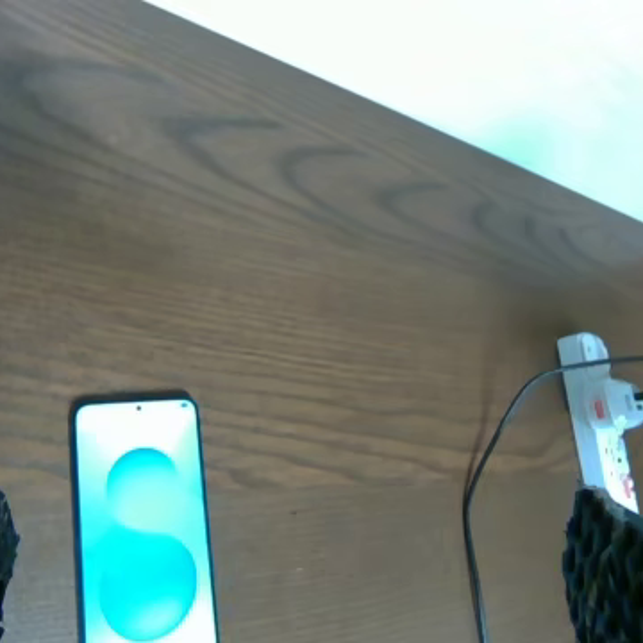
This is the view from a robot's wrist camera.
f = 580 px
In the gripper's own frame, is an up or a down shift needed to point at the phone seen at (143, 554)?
down
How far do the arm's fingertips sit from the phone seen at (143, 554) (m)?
0.255
